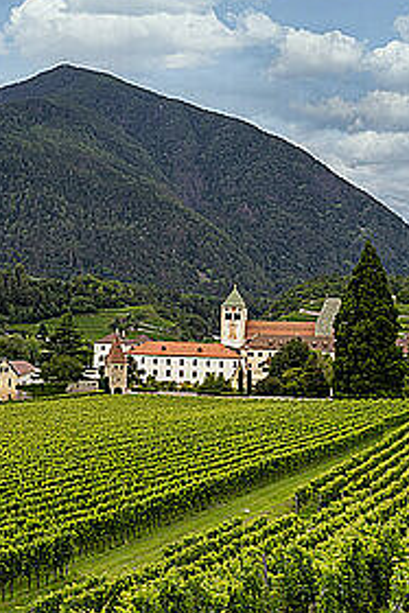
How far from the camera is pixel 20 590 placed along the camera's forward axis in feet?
88.1

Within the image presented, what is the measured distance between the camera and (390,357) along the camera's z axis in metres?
78.2

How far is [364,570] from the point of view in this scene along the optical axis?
18142 millimetres

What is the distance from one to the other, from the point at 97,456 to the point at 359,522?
27.4 metres

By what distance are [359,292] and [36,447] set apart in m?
35.4

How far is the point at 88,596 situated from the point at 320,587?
6.77 meters

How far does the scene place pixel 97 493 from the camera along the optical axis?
36.4m

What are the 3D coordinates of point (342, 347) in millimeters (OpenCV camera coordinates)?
(13210, 4129, 79207)

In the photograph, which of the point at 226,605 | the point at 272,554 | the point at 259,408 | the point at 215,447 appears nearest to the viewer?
the point at 226,605

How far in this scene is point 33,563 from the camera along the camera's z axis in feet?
87.0

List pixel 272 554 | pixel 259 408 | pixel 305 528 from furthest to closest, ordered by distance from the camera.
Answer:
pixel 259 408
pixel 305 528
pixel 272 554

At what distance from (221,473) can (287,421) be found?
24835mm

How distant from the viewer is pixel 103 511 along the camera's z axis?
32350 millimetres

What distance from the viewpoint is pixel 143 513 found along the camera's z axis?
109 feet

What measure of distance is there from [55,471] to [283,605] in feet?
87.4

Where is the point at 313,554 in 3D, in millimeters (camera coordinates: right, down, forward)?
(2476, 5787, 18794)

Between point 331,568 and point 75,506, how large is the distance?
19.1m

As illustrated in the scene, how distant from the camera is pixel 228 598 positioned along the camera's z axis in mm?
16692

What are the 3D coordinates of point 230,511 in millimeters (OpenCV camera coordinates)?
(1150, 9701, 37680)

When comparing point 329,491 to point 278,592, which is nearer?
point 278,592

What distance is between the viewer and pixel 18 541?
2715cm

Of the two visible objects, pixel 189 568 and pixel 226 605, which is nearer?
pixel 226 605

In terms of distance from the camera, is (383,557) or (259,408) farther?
(259,408)
